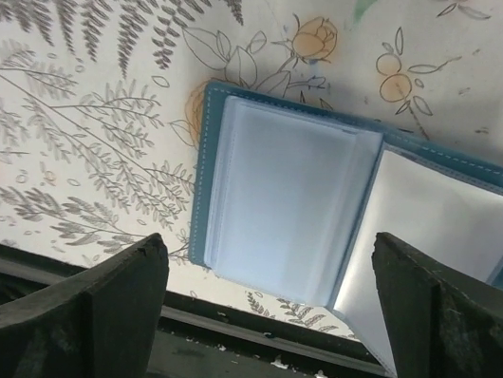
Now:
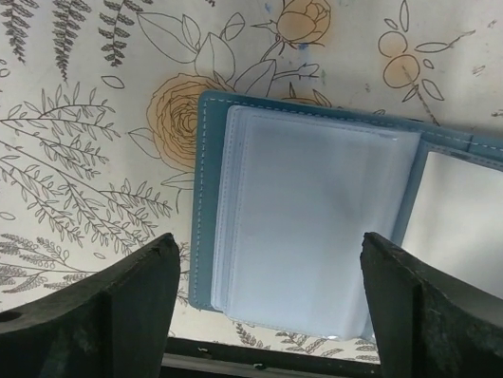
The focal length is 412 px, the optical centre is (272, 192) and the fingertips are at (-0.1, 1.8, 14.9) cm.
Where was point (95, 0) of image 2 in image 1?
[151, 16]
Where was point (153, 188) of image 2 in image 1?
[186, 170]
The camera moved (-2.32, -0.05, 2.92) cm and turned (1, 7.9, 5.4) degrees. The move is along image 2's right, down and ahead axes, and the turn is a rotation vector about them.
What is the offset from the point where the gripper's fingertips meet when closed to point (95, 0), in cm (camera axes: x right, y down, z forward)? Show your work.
Same point in image 1: (151, 16)
Lens distortion: small
With the camera's turn undone = (151, 16) rotated by (-1, -7.9, -5.4) degrees = (71, 30)
Disparity in y = 30 - 0 = 30 px
Pixels from centre = 30 - 192 = -162 px
Depth = (focal length × move down - pixels from centre × move ahead) / disparity = (412 × (-0.05) - (-162) × 2.92) / 30 = (-20.6 - (-473.04)) / 30 = 452.44 / 30 = 15.1 cm
Right of the camera = (x - centre x) × depth / focal length = (95 - 272) × 15.1 / 412 = -6.5 cm
Down from the camera = (y - centre y) × depth / focal length = (0 - 192) × 15.1 / 412 = -7.0 cm
From the fingertips = (right, down, depth) - fingertips = (-6.5, -7.0, 15.1) - (-0.1, 1.8, 14.9) = (-6.4, -8.8, 0.2) cm
Between the fingers? no
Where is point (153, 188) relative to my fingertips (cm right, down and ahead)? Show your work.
Same point in image 1: (186, 170)
Lens distortion: small
With the camera's turn undone = (186, 170) rotated by (-1, -7.9, -5.4) degrees = (123, 188)
Disparity in x = 123 - 153 = -30 px
Pixels from centre = 123 - 272 = -149 px
Depth = (focal length × move right - pixels from centre × move ahead) / disparity = (412 × (-2.32) - (-149) × 2.92) / (-30) = (-955.84 - (-435.08)) / (-30) = -520.76 / (-30) = 17.4 cm
Right of the camera = (x - centre x) × depth / focal length = (153 - 272) × 17.4 / 412 = -5.0 cm
Down from the camera = (y - centre y) × depth / focal length = (188 - 192) × 17.4 / 412 = -0.2 cm
From the fingertips = (right, down, depth) - fingertips = (-5.0, -0.2, 17.4) - (-0.1, 1.8, 14.9) = (-4.9, -2.0, 2.5) cm
Between the fingers? no
